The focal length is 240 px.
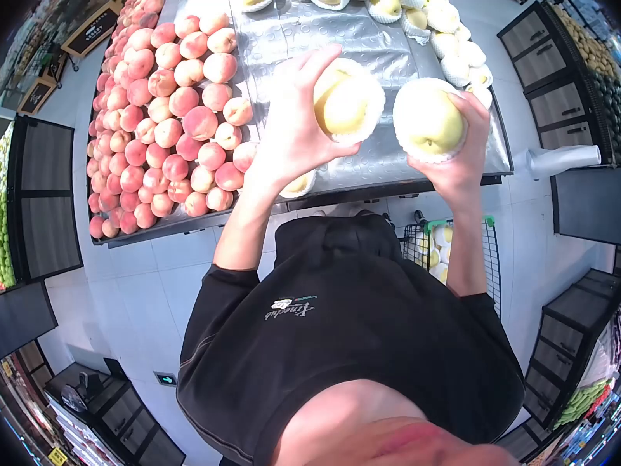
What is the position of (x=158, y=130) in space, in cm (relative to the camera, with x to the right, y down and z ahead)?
(-39.3, -26.2, 48.1)

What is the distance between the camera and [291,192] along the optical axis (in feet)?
1.825

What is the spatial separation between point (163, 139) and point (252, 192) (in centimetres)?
40.7

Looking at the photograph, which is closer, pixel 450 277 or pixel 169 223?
pixel 450 277

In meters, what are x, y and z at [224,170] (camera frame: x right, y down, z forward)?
(-0.216, -0.156, 0.558)

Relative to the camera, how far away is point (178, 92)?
0.433m

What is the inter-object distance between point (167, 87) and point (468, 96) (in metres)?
0.616

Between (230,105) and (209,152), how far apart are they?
122mm

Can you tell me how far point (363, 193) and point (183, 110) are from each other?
566 mm

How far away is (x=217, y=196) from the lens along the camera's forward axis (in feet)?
1.873

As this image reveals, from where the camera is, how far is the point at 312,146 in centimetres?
23.2

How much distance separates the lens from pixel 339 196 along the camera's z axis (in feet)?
2.358

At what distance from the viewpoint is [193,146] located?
1.728ft

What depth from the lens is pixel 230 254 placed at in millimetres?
341

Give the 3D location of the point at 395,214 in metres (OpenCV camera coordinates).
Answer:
(0.571, -0.124, 1.541)

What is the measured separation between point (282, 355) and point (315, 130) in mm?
223

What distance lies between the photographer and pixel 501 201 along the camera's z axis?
1.616 metres

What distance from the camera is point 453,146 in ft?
0.716

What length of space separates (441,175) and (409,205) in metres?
1.412
